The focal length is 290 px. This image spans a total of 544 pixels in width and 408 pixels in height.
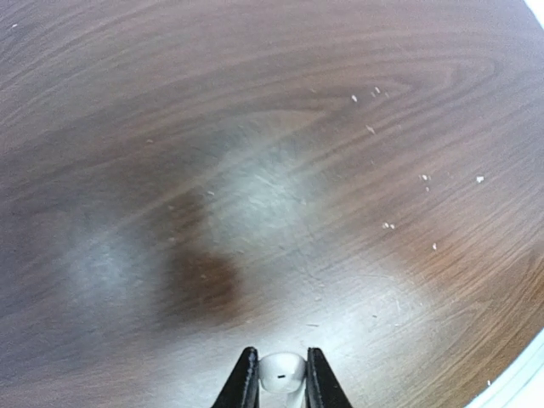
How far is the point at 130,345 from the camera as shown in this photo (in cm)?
14.8

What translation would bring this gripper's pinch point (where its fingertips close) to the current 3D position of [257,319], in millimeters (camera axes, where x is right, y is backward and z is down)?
(-14, -68, 10)

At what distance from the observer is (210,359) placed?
15.4 centimetres

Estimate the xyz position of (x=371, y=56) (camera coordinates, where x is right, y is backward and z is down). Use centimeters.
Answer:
(7.1, -19.3, -12.2)

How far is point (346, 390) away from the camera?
16.3 centimetres

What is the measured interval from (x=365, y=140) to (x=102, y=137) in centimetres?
17.6

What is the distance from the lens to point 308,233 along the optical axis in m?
0.171

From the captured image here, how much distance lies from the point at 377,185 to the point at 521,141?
191 mm

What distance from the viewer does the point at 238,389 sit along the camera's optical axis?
0.066m

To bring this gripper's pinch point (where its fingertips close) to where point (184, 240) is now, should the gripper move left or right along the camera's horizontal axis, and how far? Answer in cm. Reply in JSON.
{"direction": "left", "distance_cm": 5.6}

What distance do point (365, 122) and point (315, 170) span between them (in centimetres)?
5.2

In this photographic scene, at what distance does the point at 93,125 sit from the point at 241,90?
4.10 inches

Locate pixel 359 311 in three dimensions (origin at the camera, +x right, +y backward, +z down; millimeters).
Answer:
(51, -170, 63)

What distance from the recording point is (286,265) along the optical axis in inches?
6.57

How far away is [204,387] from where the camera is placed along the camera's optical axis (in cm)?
15.1

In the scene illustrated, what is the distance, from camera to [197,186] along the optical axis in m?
0.164

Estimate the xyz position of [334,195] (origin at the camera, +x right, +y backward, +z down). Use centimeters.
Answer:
(3.4, -17.6, -1.1)

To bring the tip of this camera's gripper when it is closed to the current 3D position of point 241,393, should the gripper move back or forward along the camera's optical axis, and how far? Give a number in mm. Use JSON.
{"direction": "back", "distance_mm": 28}

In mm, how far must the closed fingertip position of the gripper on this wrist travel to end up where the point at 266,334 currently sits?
71

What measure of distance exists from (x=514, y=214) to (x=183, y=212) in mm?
273

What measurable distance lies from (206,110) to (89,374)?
192 mm

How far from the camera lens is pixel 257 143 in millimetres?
172

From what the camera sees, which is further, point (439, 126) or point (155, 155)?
point (439, 126)

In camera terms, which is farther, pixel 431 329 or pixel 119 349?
pixel 431 329

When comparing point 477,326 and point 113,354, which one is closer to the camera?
point 113,354
